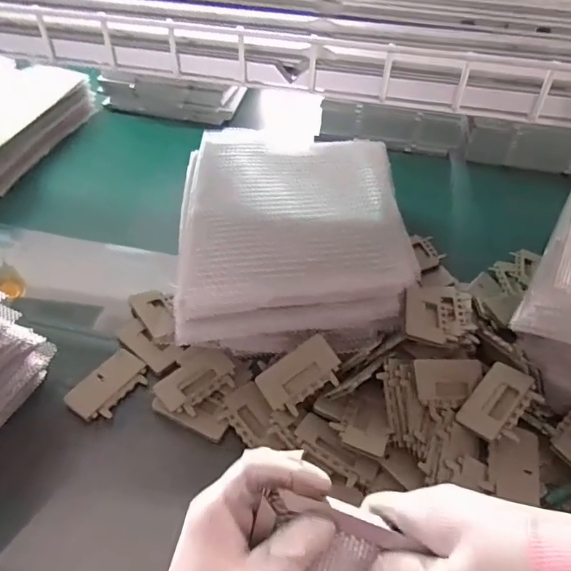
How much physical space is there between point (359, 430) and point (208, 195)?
33.8cm

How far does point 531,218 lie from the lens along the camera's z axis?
77.5 centimetres

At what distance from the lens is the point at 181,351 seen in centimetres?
59.8

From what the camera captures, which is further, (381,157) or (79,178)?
(79,178)

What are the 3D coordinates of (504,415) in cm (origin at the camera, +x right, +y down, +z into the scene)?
(21.3, 12.7, 48.5)

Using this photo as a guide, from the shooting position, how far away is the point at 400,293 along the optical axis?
0.569 meters

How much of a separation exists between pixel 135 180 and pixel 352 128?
0.507m

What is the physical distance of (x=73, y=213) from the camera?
43.18 inches

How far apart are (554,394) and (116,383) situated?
19.48 inches

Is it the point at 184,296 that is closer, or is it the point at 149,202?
the point at 184,296

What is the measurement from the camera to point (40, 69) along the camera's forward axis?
1.049m

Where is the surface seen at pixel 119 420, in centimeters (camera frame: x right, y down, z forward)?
(-18.2, 14.8, 54.9)

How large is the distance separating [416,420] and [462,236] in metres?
0.379

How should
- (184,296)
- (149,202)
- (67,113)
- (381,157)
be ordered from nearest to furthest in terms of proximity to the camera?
1. (184,296)
2. (381,157)
3. (67,113)
4. (149,202)

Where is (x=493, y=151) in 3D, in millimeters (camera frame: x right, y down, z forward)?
(382, -245, 907)

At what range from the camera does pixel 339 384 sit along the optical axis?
20.56 inches

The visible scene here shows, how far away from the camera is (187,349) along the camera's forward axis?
594mm

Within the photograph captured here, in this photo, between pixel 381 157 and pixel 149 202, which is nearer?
pixel 381 157

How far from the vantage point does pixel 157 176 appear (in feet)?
3.753

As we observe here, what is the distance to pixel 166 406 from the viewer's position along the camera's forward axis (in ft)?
1.748

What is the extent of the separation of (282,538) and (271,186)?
461mm

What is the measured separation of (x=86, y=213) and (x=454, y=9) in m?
0.949

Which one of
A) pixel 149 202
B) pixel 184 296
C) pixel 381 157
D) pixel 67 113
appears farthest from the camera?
pixel 149 202
